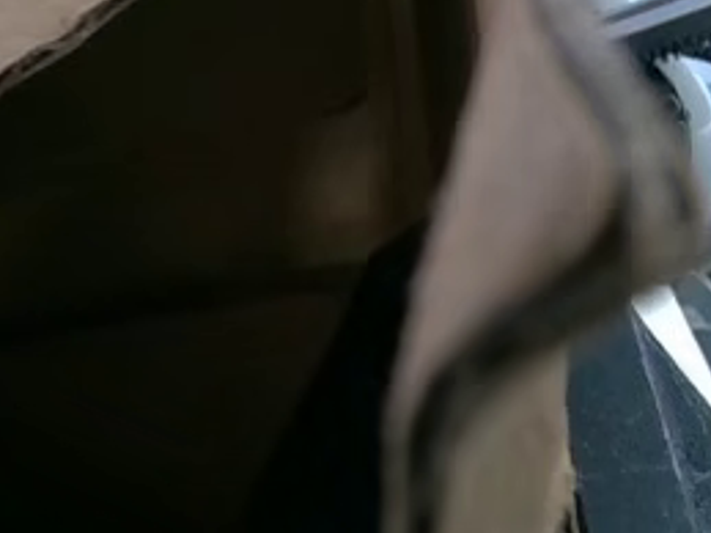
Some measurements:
Input: From the camera, how far is the surface at (x=500, y=509), in centimeters? Round it. Number only.
Output: 6
Input: How far into the scene is the surface at (x=690, y=240), counting from the camera, in centimeters? Round it. Number only.
Output: 6
Input: What is the true 3D distance from the surface at (x=492, y=278) to the surface at (x=690, y=504), in centimeters? Round it. Number only.
Output: 2
Input: please estimate depth for the surface at (x=638, y=174)
Give it in centimeters. Round it. Number only.
Output: 6
Input: Can you estimate how far the surface at (x=500, y=509) is from the surface at (x=616, y=490), in centimeters? Round it. Number only.
Output: 1
Input: What's the range from the camera to the surface at (x=443, y=325), in centimeters? Round it. Number only.
Output: 6
Input: Please report the distance between the lens and the surface at (x=690, y=504). Give it in centimeters. Round it. Number only.
Output: 7
Input: How far away from the viewer does the surface at (x=492, y=278) sit, in centimeters? Round it. Number only.
Output: 6
